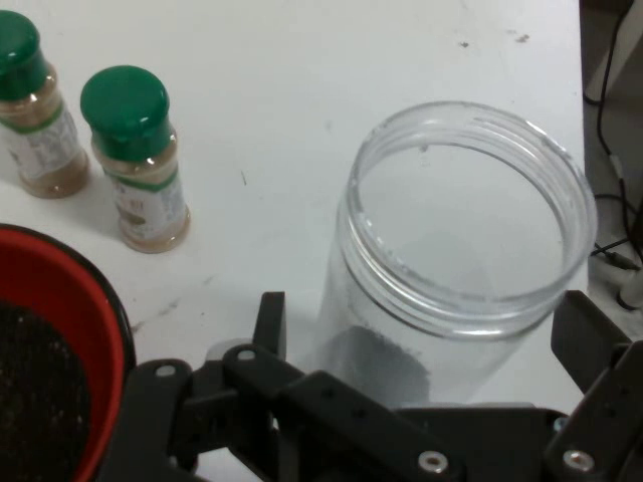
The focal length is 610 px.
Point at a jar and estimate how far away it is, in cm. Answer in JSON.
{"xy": [124, 99], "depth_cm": 25.8}
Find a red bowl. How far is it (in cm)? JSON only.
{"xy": [47, 278], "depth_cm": 27.4}
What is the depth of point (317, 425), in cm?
10.9
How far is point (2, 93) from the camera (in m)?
0.281
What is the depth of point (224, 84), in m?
0.410
